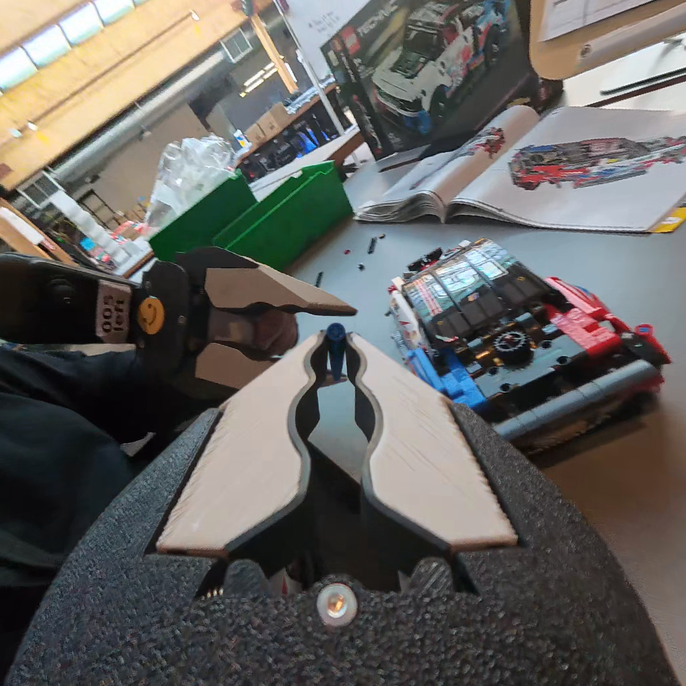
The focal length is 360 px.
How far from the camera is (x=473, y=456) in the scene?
7.9 cm

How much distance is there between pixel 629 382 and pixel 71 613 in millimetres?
219

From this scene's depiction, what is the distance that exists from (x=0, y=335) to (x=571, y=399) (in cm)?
28.4

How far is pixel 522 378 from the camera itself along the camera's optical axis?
20.3 centimetres

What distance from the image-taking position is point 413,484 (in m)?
0.072

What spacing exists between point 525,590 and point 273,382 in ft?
0.246

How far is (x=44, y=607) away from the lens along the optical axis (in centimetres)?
5.1

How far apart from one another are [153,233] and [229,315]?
753 millimetres

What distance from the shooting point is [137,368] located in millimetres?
425

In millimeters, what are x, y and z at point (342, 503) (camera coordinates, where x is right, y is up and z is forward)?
(0, -129, 276)

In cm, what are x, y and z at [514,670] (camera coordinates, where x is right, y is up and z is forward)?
(2.1, -4.1, 4.2)

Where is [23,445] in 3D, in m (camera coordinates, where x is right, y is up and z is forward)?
(-0.270, -0.089, 0.299)

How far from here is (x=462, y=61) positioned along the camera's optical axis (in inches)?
25.88

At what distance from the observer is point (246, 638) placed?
0.045 metres

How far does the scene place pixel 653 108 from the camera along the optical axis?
0.438 meters

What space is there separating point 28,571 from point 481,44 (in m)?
0.847

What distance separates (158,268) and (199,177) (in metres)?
0.742

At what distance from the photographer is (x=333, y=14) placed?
3038 millimetres
